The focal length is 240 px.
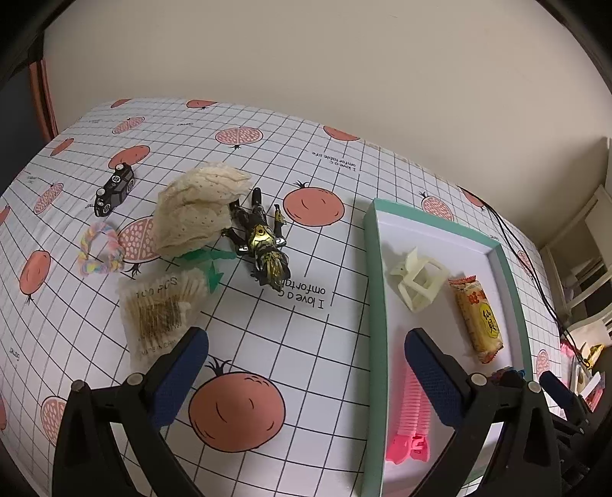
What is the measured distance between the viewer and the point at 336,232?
0.796ft

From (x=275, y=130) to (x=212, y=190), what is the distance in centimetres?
23.0

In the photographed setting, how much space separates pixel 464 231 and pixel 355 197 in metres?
0.157

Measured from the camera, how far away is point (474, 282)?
21.9 cm

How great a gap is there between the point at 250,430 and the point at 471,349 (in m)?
0.228

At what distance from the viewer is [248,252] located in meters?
0.188

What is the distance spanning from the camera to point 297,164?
0.294m

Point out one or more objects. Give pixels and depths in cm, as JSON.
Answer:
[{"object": "desk", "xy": [306, 317], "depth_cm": 18.7}]

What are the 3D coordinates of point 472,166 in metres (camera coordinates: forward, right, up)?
(0.377, 0.359, 0.207)

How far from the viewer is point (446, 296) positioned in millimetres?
223

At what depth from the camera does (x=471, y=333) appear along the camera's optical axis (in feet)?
0.641

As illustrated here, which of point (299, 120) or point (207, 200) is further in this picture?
point (299, 120)

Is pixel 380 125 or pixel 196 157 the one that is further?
pixel 380 125

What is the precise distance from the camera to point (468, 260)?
0.868 feet

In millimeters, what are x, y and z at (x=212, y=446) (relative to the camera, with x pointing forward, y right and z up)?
(118, -66, -130)

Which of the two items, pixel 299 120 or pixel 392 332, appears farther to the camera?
pixel 299 120

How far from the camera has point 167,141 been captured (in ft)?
0.927

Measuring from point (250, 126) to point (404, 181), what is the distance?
10.42 inches
